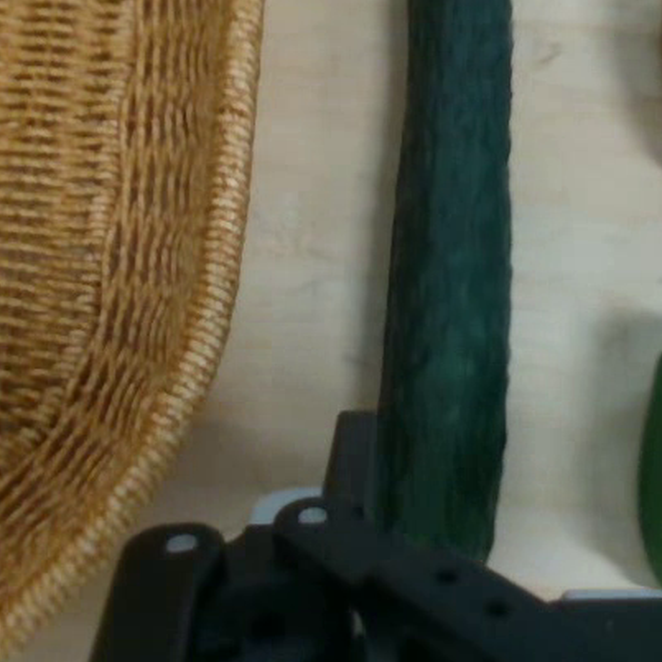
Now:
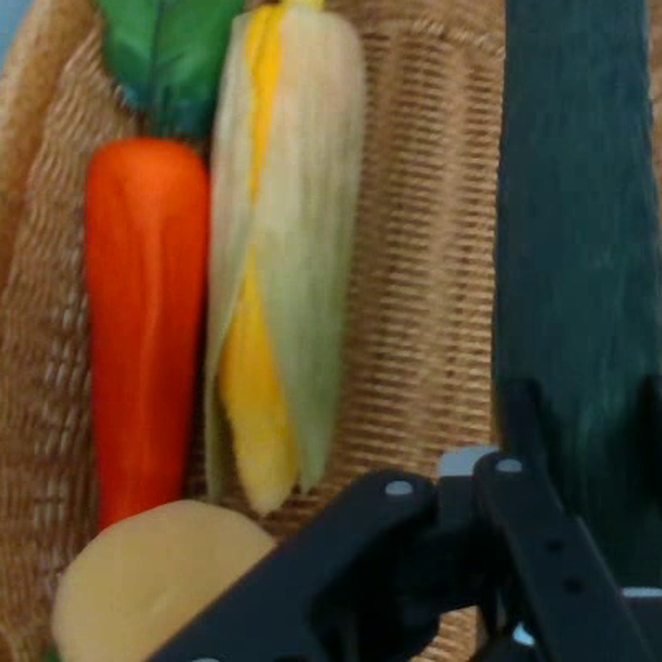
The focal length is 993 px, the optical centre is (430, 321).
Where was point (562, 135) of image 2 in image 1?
out of view
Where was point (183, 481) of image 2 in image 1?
out of view
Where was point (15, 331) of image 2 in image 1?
out of view
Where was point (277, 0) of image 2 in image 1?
out of view
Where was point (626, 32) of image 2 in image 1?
out of view
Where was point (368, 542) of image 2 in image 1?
on the gripper
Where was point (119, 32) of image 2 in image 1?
out of view
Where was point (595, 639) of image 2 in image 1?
on the gripper
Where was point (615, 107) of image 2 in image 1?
out of view
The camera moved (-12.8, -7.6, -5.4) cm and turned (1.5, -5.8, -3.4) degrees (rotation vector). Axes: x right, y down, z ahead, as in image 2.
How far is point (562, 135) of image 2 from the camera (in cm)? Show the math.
In image 1: out of view, so can't triangulate
Depth by eye ≈ 19.8 cm
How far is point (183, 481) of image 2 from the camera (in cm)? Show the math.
In image 1: out of view, so can't triangulate
Depth by eye ≈ 35.1 cm
